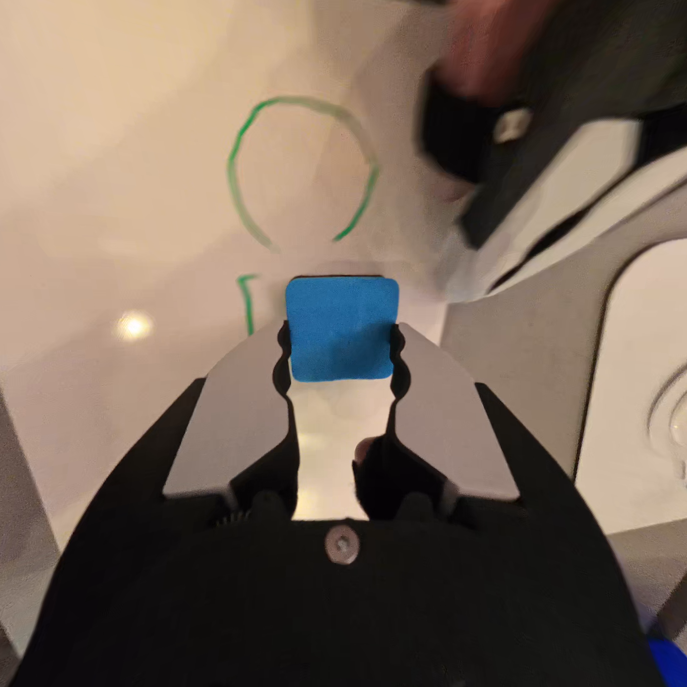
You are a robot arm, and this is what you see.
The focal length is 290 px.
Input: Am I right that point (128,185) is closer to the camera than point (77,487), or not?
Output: Yes
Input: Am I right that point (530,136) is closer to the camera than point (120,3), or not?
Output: Yes
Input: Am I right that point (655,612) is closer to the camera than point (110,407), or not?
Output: No
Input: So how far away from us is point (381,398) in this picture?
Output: Around 17.3 cm
